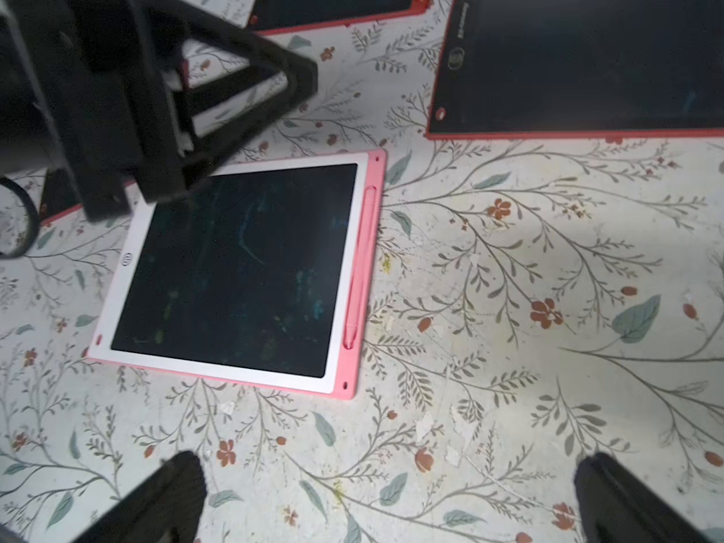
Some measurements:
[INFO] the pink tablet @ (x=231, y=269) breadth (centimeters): 19
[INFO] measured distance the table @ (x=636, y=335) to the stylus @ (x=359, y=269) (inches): 7
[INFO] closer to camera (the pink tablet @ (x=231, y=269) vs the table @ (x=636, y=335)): table
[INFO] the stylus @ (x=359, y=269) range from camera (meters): 0.30
